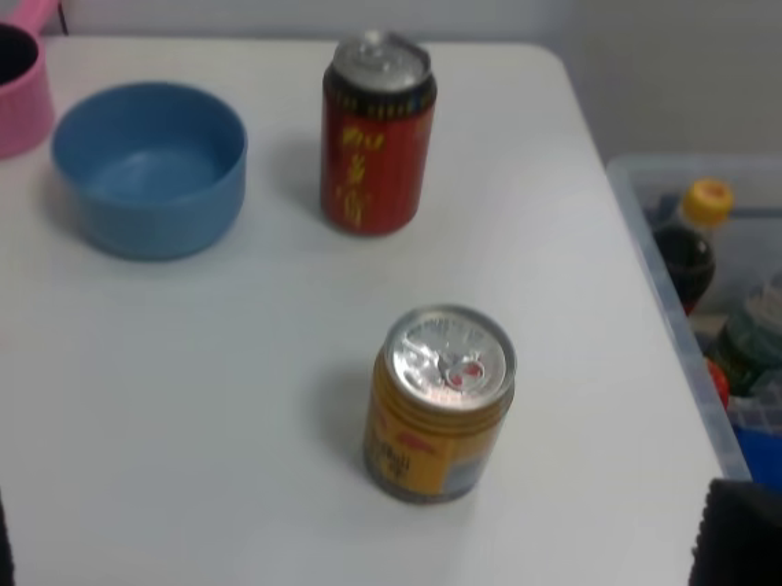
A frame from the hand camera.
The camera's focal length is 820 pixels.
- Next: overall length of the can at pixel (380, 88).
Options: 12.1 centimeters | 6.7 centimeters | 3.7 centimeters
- 12.1 centimeters
